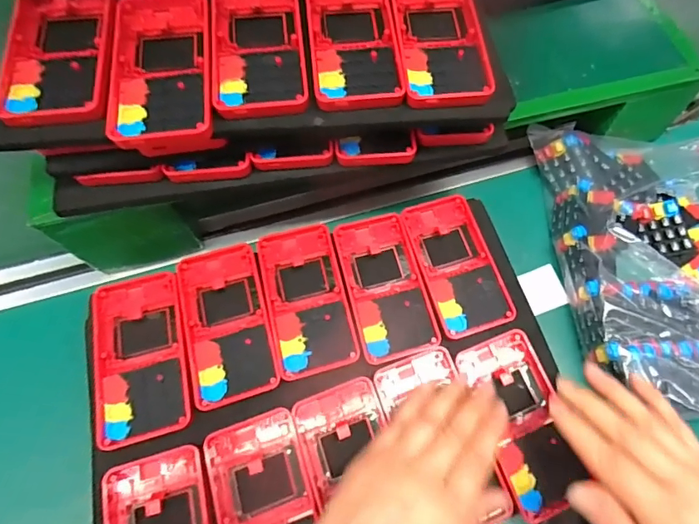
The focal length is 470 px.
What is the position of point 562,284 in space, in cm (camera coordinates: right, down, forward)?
(20.2, 2.0, 42.6)

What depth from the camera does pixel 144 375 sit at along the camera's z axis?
0.370 metres

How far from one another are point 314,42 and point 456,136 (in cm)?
12.8

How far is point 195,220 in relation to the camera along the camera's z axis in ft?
1.514

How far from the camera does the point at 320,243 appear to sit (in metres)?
0.405

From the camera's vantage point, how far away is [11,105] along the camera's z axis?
31.5 cm

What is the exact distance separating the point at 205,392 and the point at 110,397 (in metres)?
0.067

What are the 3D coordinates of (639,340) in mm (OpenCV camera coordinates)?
(236, 63, 364)

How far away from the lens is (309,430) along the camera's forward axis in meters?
0.352

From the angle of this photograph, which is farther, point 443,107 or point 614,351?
point 614,351

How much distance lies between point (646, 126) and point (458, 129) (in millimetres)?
258

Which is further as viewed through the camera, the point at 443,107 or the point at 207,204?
the point at 207,204

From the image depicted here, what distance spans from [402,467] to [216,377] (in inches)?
6.34

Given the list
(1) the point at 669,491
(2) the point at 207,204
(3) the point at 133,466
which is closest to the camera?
(1) the point at 669,491

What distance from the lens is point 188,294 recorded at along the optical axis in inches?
15.53

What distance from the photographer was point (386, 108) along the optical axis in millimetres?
314

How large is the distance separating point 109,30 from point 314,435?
0.320 metres

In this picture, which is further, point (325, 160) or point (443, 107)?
point (325, 160)

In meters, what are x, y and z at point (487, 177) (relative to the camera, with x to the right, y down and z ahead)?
(0.151, -0.093, 0.490)

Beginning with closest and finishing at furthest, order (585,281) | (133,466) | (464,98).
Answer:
(464,98)
(133,466)
(585,281)

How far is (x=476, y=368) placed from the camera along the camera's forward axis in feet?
1.195

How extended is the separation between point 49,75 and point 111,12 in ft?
0.205

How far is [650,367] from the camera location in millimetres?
354
